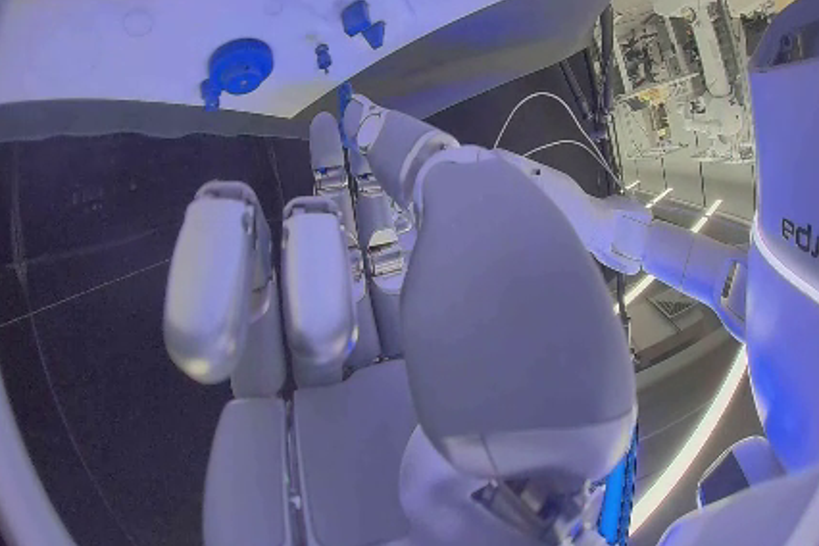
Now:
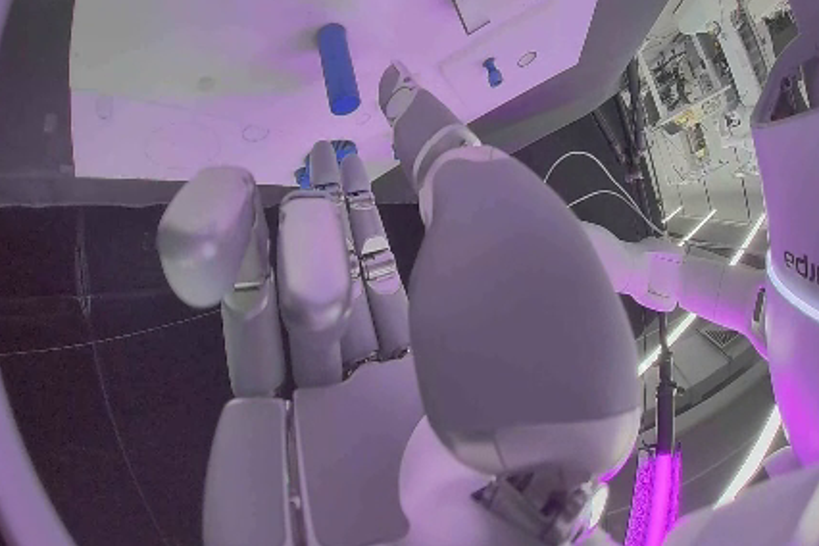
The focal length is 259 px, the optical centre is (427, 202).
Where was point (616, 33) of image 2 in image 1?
out of view
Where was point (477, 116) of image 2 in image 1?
[428, 30]
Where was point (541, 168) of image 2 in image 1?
[502, 115]
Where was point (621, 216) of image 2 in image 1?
[588, 170]
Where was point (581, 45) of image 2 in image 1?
out of view
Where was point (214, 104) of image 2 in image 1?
out of view
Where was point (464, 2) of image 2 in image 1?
out of view
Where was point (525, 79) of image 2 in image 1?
out of view
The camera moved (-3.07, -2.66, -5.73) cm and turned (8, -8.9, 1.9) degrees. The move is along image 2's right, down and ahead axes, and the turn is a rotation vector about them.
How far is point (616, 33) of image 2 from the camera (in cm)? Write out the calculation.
Match in image 1: out of view, so can't triangulate
Depth ≈ 26.3 cm
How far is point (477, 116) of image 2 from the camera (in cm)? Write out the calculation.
Match in image 1: (428, 30)
Lens distortion: too large to triangulate
Depth ≈ 36.5 cm
